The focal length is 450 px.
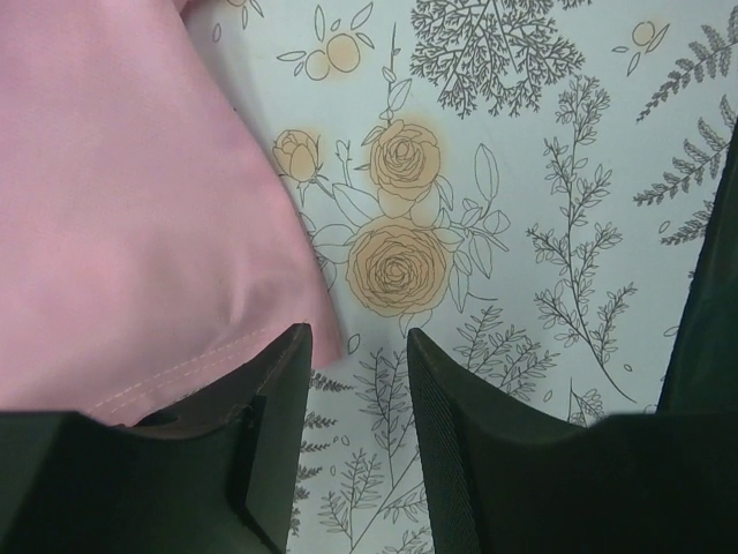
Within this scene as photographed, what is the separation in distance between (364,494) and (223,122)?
0.553 feet

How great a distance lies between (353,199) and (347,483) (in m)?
0.127

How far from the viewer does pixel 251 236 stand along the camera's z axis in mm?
175

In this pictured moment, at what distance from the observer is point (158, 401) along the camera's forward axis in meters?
0.171

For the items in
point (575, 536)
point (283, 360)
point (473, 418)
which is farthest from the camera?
point (283, 360)

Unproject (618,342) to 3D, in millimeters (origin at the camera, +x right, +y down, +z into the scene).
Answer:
(104, 25, 180)

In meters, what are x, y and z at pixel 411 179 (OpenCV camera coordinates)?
(0.019, -0.038, 0.168)

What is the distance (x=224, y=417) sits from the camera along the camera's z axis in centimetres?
7.5

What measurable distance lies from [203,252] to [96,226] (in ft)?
0.139

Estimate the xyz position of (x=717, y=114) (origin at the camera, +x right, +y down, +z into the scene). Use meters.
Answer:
(0.125, -0.058, 0.157)

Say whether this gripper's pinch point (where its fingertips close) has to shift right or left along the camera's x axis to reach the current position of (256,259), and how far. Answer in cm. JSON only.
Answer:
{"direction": "left", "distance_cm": 3.9}

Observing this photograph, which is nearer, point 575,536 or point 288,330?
point 575,536

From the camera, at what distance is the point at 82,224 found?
175 mm

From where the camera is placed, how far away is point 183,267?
0.581ft

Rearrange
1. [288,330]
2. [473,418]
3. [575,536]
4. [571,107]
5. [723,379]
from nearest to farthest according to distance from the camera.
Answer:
[575,536] < [473,418] < [288,330] < [571,107] < [723,379]

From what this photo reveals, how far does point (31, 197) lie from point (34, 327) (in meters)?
0.050

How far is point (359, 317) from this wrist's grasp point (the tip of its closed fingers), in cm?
3.4

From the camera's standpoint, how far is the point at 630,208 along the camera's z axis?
0.546 feet

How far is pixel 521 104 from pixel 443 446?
0.128 metres

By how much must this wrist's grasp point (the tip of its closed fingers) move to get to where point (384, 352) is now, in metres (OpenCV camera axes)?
(0.012, 0.011, 0.037)

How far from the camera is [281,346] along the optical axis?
0.395 ft

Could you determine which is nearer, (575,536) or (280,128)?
(575,536)

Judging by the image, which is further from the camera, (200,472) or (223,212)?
(223,212)

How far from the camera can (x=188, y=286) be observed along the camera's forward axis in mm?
178

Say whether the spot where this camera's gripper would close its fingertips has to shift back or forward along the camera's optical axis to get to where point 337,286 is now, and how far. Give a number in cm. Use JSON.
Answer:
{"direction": "forward", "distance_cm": 3.1}

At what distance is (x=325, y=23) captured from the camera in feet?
0.509

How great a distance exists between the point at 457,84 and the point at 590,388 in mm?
132
